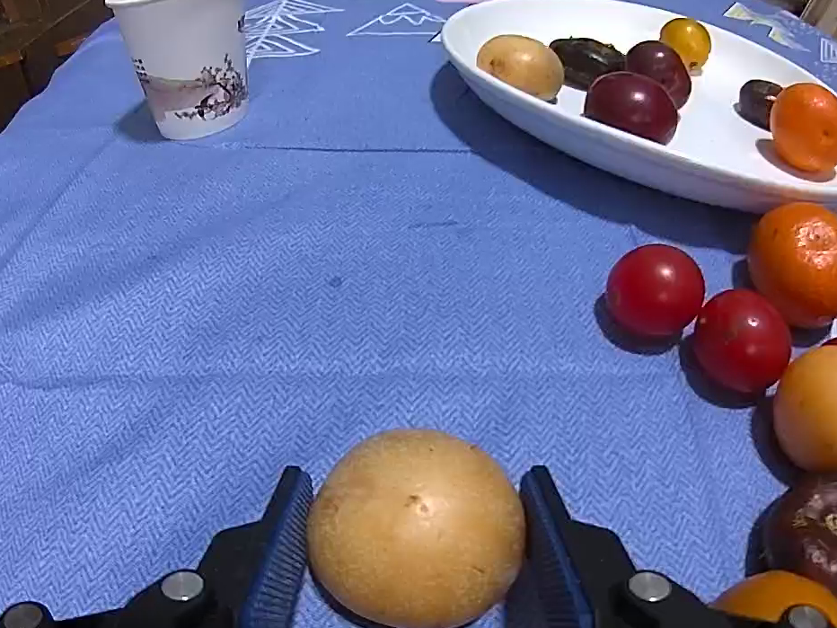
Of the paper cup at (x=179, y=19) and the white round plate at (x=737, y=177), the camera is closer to the white round plate.
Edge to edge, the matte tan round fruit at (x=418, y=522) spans 43 millimeters.
